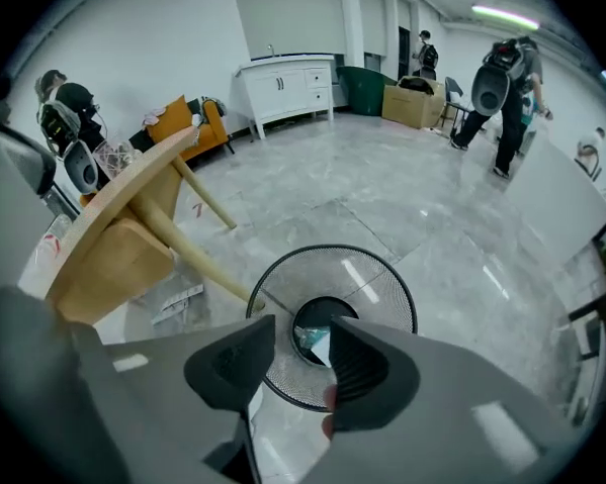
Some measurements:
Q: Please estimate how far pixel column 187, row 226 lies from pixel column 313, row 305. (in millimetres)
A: Somewhere around 820 millimetres.
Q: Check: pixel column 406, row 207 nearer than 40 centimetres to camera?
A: nope
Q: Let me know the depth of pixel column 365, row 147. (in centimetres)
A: About 105.4 centimetres.
